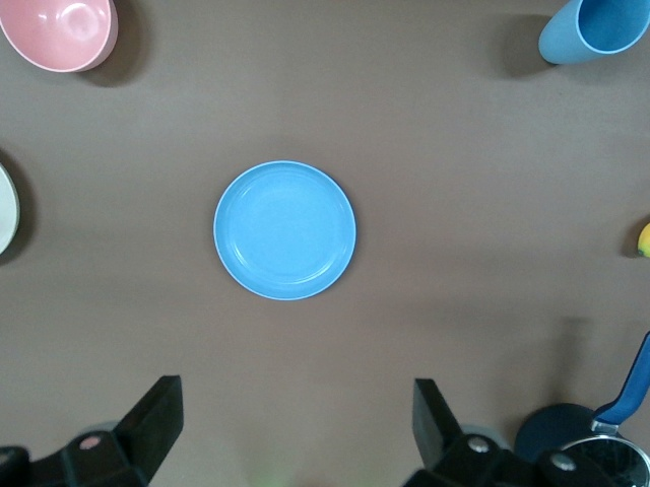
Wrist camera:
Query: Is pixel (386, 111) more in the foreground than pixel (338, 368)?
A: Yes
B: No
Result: A
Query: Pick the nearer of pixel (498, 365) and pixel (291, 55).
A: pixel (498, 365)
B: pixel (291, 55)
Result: B
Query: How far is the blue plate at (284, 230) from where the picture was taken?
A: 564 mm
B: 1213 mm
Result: A
